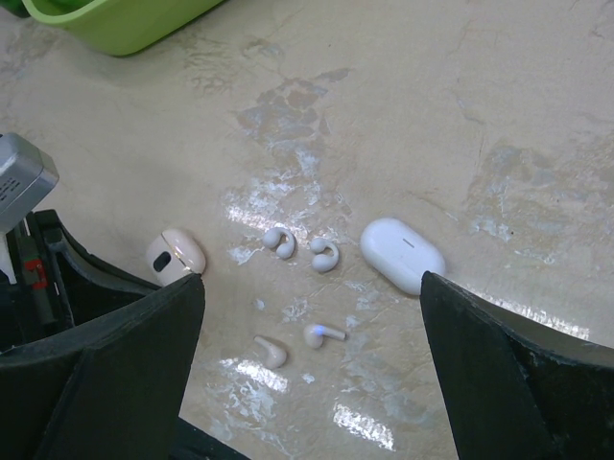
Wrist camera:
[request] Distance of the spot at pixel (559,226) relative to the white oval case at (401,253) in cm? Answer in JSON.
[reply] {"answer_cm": 11.7}
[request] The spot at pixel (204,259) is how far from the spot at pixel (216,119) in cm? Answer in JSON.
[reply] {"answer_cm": 14.3}
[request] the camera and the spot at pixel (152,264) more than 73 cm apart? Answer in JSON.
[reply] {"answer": false}
